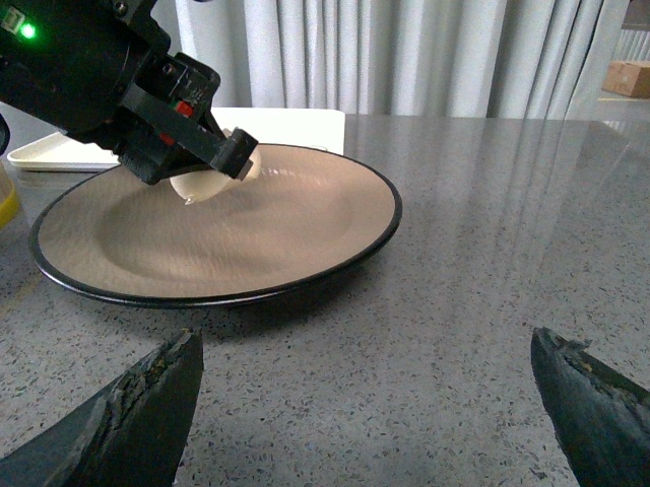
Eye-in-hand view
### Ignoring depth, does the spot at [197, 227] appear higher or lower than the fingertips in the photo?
higher

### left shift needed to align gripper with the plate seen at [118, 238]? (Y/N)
Y

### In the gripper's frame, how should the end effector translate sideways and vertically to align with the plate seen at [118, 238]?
0.142 m to the left, 0.055 m down

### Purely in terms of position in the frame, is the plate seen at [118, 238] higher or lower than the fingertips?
higher

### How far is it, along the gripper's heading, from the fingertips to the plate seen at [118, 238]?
~0.151 m

